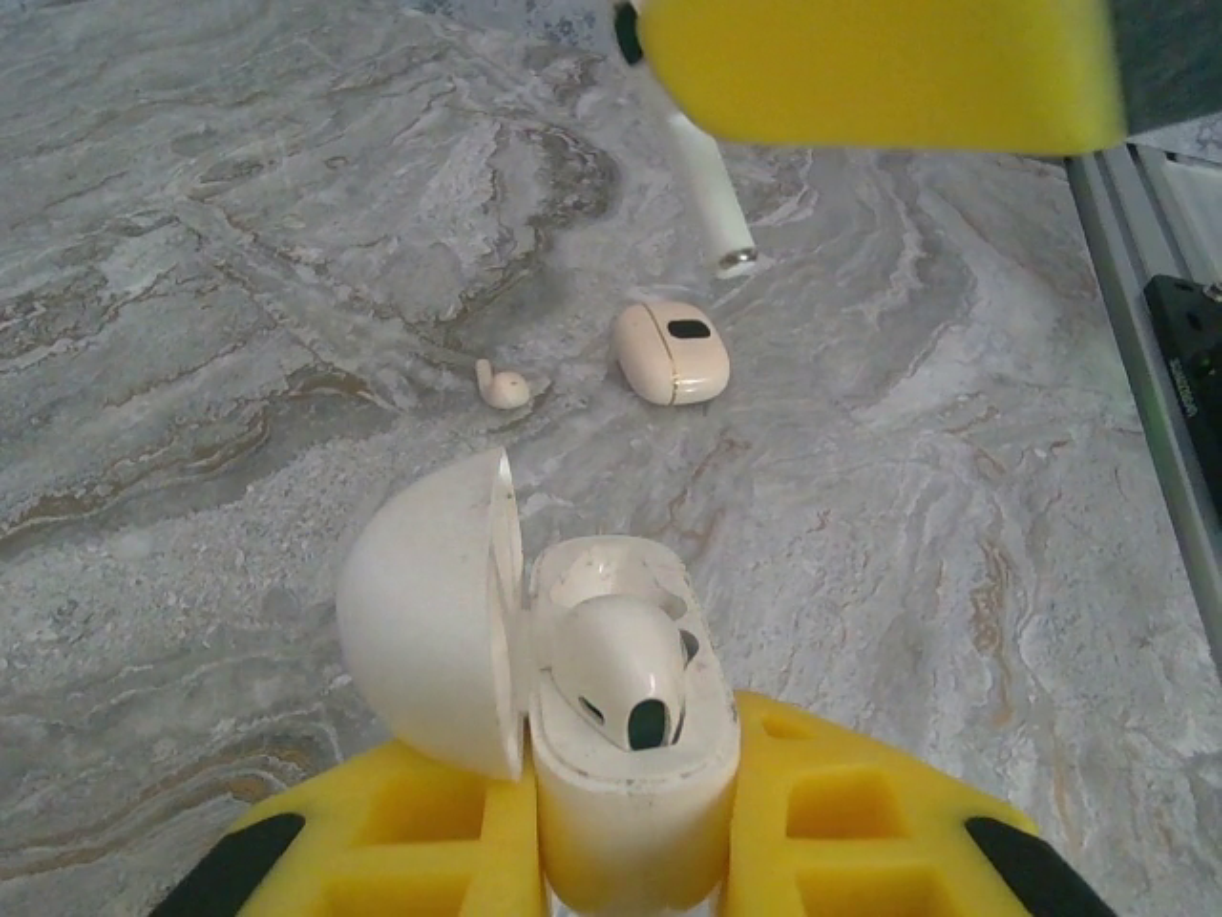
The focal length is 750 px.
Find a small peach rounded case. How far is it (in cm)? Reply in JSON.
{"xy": [673, 354], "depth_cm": 31.2}
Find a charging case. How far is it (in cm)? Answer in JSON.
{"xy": [451, 648], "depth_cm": 6.3}
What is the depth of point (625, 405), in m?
0.317
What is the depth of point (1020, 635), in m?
0.268
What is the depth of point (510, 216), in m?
0.399
